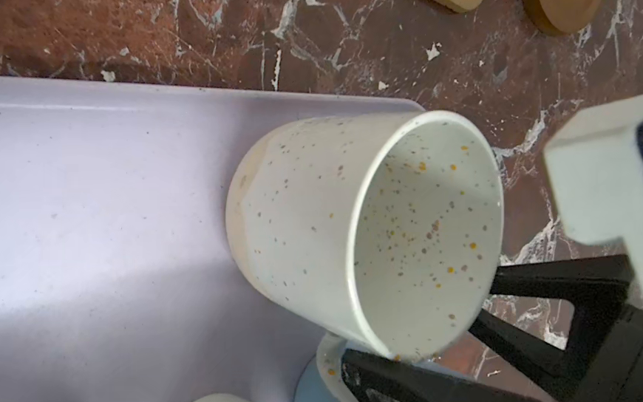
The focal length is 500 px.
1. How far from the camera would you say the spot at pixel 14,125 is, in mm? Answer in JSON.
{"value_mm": 177}
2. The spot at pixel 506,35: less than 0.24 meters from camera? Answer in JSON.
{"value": false}
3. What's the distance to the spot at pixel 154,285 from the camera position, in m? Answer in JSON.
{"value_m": 0.226}
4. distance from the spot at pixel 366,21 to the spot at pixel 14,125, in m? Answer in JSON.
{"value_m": 0.206}
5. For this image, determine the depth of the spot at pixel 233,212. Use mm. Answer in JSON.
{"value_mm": 235}
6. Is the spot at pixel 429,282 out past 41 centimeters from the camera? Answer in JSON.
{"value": false}
